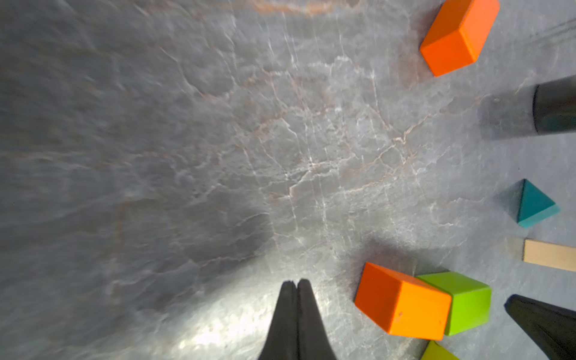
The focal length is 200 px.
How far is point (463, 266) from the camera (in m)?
0.21
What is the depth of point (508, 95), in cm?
23.9
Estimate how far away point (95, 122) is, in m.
0.08
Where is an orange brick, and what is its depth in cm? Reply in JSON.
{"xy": [403, 304], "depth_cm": 12.0}
